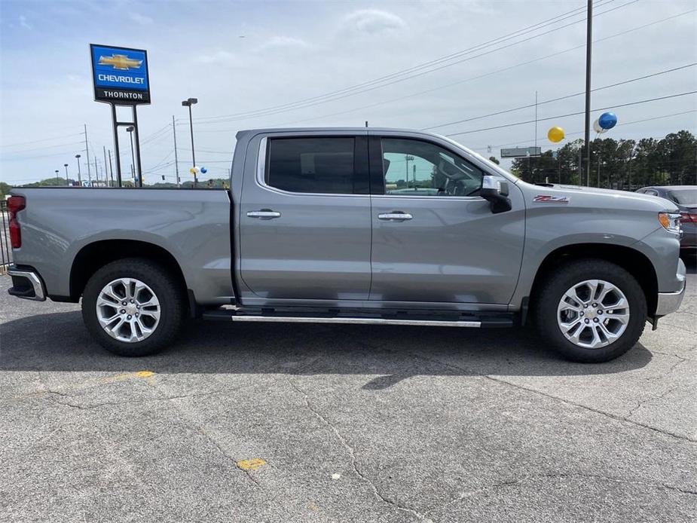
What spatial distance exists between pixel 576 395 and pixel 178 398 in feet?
9.55

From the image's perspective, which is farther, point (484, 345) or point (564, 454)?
point (484, 345)

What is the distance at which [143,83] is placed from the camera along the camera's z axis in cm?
2030

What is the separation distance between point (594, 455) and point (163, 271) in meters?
3.70

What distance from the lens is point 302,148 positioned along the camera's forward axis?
481 cm

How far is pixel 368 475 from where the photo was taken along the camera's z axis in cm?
282

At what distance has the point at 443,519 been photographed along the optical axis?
8.07ft

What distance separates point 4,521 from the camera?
8.02ft

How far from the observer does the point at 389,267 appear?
4.59 m

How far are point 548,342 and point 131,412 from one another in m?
3.37

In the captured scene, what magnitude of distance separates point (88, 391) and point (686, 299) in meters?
7.10

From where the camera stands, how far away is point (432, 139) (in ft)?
15.3

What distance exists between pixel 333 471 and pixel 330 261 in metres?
2.10

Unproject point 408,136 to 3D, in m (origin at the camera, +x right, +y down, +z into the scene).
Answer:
(0.53, -1.10, 4.69)

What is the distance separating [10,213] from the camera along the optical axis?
477 cm

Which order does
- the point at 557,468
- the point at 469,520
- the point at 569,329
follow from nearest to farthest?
the point at 469,520 < the point at 557,468 < the point at 569,329

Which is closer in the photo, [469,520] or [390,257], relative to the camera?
[469,520]

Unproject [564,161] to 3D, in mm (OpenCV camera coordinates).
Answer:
(28628, -13263, 70562)

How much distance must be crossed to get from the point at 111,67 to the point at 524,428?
68.3 ft

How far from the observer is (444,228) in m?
4.51

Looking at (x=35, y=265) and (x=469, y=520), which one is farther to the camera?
(x=35, y=265)

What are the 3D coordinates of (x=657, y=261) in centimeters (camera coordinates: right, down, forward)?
(257, 0, 443)

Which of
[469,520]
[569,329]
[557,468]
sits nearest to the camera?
[469,520]
